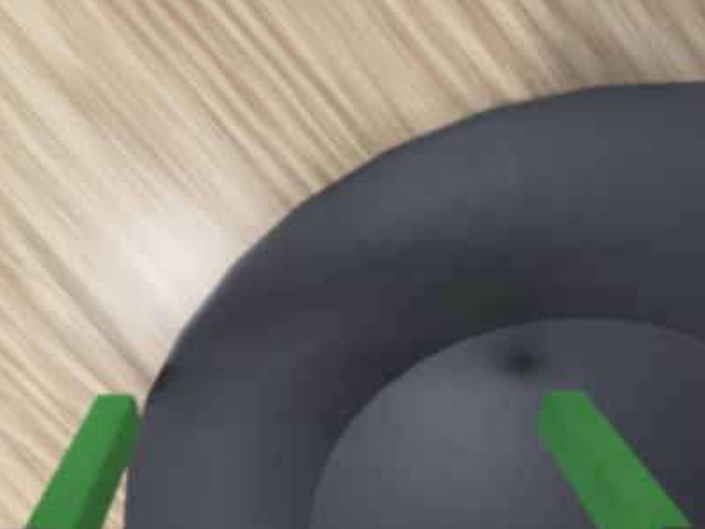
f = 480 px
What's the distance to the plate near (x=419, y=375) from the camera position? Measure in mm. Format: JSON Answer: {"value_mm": 136}
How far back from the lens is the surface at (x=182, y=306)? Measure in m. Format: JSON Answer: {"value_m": 0.136}
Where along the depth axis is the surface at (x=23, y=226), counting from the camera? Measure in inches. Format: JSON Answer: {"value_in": 5.2}
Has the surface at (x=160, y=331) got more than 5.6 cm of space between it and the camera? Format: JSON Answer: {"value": true}
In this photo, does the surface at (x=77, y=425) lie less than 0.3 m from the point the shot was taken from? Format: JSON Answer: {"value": true}
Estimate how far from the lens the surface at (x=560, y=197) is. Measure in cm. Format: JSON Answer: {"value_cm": 12.0}
